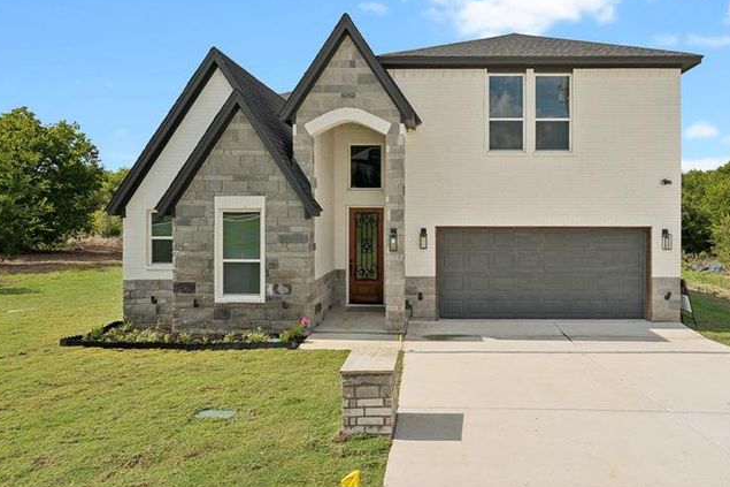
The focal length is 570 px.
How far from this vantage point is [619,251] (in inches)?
509

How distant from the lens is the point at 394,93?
1142cm

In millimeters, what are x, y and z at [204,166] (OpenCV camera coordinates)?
(-3124, -1512, 11405)

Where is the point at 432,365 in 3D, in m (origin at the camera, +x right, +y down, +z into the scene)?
(1.08, 1.92, 8.96)

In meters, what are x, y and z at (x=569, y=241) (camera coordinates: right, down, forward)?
(4.82, -0.06, 13.04)

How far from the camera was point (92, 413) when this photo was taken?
6873 millimetres

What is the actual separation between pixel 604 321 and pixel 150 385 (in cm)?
963

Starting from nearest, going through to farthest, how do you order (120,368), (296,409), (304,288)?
(296,409) < (120,368) < (304,288)

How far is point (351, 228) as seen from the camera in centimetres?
1442

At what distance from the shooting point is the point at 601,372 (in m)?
8.44

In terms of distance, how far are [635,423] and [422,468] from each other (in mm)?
2720

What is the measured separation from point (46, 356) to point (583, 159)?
37.2ft

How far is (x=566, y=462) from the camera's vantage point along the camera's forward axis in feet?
17.1

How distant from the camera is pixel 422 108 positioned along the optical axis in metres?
13.1

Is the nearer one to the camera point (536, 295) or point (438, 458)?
point (438, 458)

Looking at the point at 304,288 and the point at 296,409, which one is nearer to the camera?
the point at 296,409

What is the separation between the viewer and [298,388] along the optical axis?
7671 millimetres

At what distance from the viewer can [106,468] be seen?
5.28 metres

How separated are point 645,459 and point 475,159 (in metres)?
8.73

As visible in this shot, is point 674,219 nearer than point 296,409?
No

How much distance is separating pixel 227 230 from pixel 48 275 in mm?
15535

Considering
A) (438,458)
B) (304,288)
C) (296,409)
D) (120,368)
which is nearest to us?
(438,458)

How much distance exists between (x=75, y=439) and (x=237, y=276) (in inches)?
224
